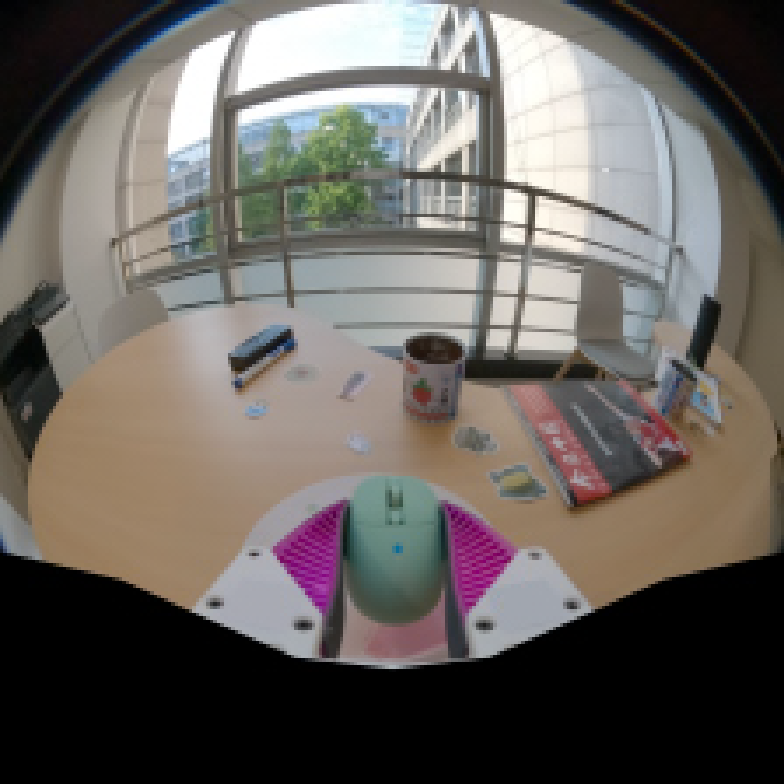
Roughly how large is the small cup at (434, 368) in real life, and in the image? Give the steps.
Physical span ≈ 10.6 cm
Edges: (434, 334), (434, 421)
Span in the image = 421 − 334 = 87 px
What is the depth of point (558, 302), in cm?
162.3
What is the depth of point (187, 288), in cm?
156.7
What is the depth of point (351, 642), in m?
0.163
